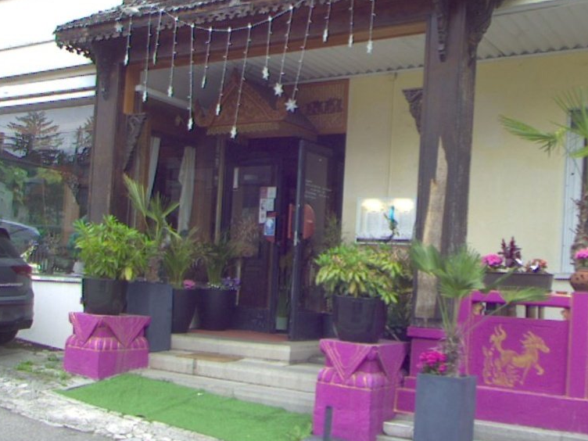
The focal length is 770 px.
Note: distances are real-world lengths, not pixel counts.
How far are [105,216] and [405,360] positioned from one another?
3440 mm

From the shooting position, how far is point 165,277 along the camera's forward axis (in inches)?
360

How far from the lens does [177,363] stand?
7944 mm

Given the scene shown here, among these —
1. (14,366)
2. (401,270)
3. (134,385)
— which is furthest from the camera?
(14,366)

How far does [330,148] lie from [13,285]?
381 centimetres

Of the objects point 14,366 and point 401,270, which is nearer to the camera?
point 401,270

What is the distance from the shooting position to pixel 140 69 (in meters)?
8.80

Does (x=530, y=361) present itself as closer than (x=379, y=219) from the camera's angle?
Yes

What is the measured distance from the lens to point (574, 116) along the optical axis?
6.79m

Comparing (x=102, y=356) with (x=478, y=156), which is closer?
(x=102, y=356)

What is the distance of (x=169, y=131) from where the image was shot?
31.5ft

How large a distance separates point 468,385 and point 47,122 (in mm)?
6728

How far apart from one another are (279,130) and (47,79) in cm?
321

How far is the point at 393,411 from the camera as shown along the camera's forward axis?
6.15 meters

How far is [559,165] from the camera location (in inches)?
300

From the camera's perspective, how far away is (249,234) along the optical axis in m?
9.93

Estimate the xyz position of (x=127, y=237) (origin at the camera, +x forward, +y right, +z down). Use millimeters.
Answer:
(7675, -1642, 168)

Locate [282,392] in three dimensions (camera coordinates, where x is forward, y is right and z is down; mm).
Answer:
(7034, -106, 1533)

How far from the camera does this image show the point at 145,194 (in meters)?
8.57

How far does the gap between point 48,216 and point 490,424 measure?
22.6 meters

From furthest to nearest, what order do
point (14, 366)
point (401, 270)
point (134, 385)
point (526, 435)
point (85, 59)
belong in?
point (85, 59) > point (14, 366) > point (134, 385) > point (401, 270) > point (526, 435)

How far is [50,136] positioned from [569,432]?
7.22m

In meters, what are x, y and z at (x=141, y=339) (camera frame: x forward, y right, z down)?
(8.08, -1.61, 1.21)
